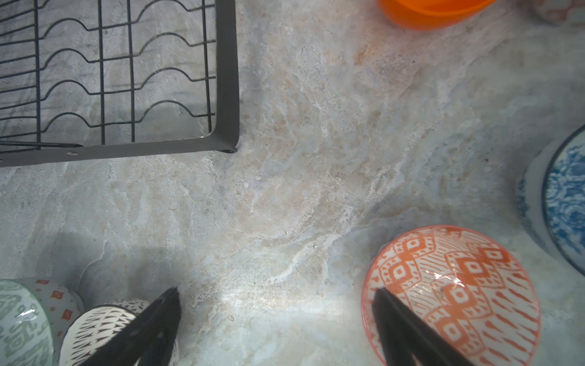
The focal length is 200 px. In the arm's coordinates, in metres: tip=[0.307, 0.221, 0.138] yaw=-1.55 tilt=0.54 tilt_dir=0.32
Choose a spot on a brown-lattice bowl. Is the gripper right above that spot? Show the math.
Brown-lattice bowl: pixel (94, 329)
Going straight down, the gripper lands at: (295, 239)
Error right in the image ≈ -0.203 m
Error up in the image ≈ -0.085 m
Image right, in the arm's axes = (cos(yaw), sin(yaw)) = (cos(-1.55), sin(-1.55)) = (0.021, -1.000)
Image up, in the arm's axes = (-sin(yaw), cos(yaw)) = (1.000, 0.021)
Move = error right × image right + error up × image up = -0.203 × (0.021, -1.000) + (-0.085) × (1.000, 0.021) = (-0.089, 0.201) m
New position = tip + move = (0.307, 0.221) + (-0.089, 0.201) = (0.218, 0.422) m
Distance to move = √((-0.089)² + 0.201²) = 0.220 m
Lined up (within 0.02 m)? 0.220 ≥ 0.02, so no
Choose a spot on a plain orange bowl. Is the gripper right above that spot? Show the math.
Plain orange bowl: pixel (436, 12)
Going straight down, the gripper lands at: (295, 239)
Error right in the image ≈ 0.113 m
Error up in the image ≈ 0.173 m
Image right, in the arm's axes = (cos(yaw), sin(yaw)) = (cos(-1.55), sin(-1.55)) = (0.021, -1.000)
Image up, in the arm's axes = (-sin(yaw), cos(yaw)) = (1.000, 0.021)
Move = error right × image right + error up × image up = 0.113 × (0.021, -1.000) + 0.173 × (1.000, 0.021) = (0.175, -0.109) m
New position = tip + move = (0.307, 0.221) + (0.175, -0.109) = (0.482, 0.112) m
Distance to move = √(0.175² + (-0.109)²) = 0.206 m
Lined up (within 0.02 m)? 0.206 ≥ 0.02, so no
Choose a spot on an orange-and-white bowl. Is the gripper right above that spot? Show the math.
Orange-and-white bowl: pixel (459, 285)
Going straight down, the gripper lands at: (295, 239)
Error right in the image ≈ 0.147 m
Error up in the image ≈ -0.030 m
Image right, in the arm's axes = (cos(yaw), sin(yaw)) = (cos(-1.55), sin(-1.55)) = (0.021, -1.000)
Image up, in the arm's axes = (-sin(yaw), cos(yaw)) = (1.000, 0.021)
Move = error right × image right + error up × image up = 0.147 × (0.021, -1.000) + (-0.030) × (1.000, 0.021) = (-0.027, -0.148) m
New position = tip + move = (0.307, 0.221) + (-0.027, -0.148) = (0.280, 0.073) m
Distance to move = √((-0.027)² + (-0.148)²) = 0.150 m
Lined up (within 0.02 m)? 0.150 ≥ 0.02, so no
